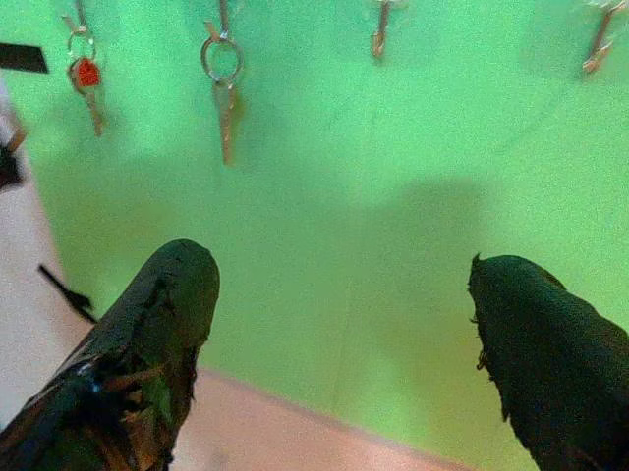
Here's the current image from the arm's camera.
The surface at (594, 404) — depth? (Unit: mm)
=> 61
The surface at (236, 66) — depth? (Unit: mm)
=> 233
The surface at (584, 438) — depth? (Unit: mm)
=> 61
